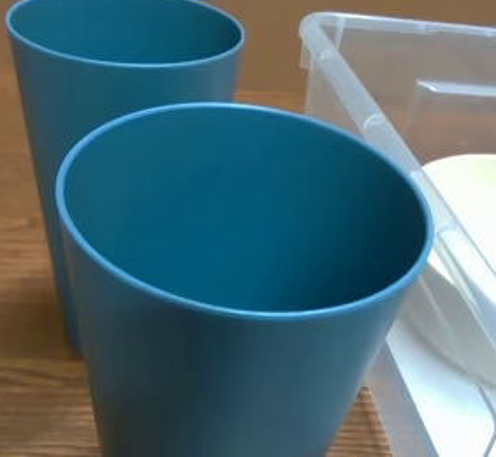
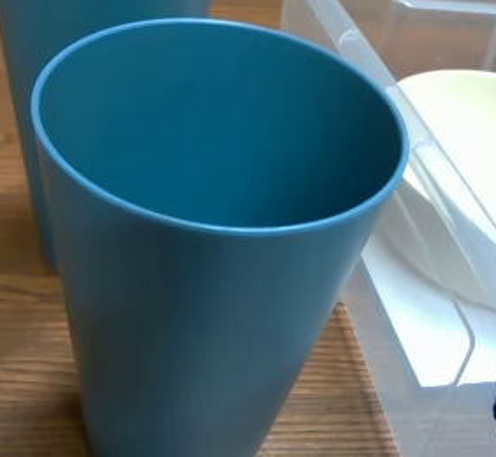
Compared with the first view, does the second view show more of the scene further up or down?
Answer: down
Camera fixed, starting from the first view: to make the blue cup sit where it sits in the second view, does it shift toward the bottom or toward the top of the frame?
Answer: toward the top
